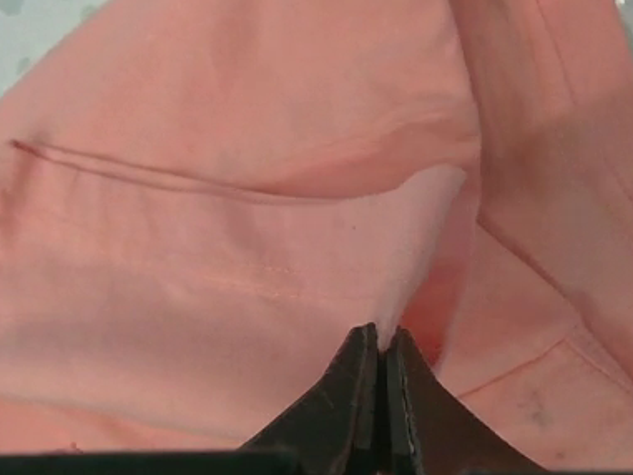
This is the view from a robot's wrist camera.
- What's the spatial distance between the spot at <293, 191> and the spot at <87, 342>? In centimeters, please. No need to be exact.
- 10 cm
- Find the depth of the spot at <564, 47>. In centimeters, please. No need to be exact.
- 19 cm
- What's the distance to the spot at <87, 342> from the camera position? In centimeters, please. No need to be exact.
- 25 cm
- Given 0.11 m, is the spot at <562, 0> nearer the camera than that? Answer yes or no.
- no
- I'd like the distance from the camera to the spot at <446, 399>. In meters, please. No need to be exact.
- 0.10 m
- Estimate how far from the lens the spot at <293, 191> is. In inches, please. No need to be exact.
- 9 in
